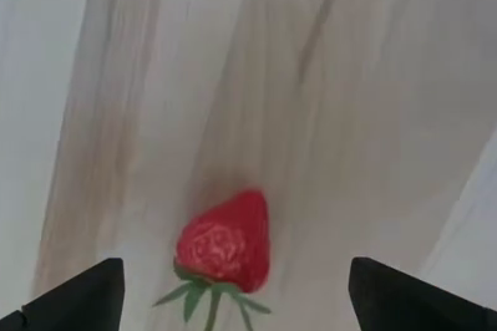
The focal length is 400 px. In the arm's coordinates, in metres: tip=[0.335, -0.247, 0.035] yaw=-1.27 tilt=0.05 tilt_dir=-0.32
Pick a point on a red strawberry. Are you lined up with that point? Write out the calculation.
Red strawberry: pixel (226, 238)
Going straight down, the gripper lands at: (236, 261)
Gap right in the image ≈ -0.003 m
Gap up in the image ≈ 0.006 m
Image right, in the arm's axes = (cos(yaw), sin(yaw)) = (cos(-1.27), sin(-1.27)) = (0.296, -0.955)
Image up, in the arm's axes = (-sin(yaw), cos(yaw)) = (0.955, 0.296)
Move = gap right × image right + gap up × image up = -0.003 × (0.296, -0.955) + 0.006 × (0.955, 0.296) = (0.005, 0.005) m
New position = tip + move = (0.335, -0.247) + (0.005, 0.005) = (0.340, -0.242) m
Distance to move = √(0.005² + 0.005²) = 0.007 m
Lined up (within 0.02 m)? 0.007 < 0.02, so yes
